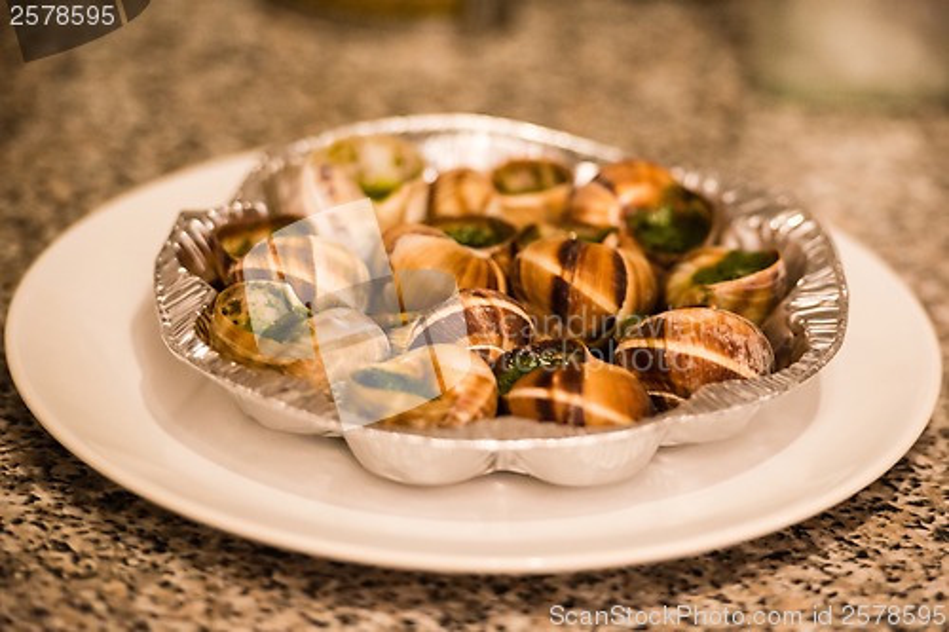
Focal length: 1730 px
Query: The golden brown snail shell @ column 693, row 350, length end to end in centimetres?
Result: 3.8cm
Query: Which spans more at its longest, the white ceramic plate or the snail shell @ column 293, row 333?
Result: the white ceramic plate
Query: How far from the snail shell @ column 293, row 333 is the golden brown snail shell @ column 693, row 350 in centimetres?
Result: 9.8cm
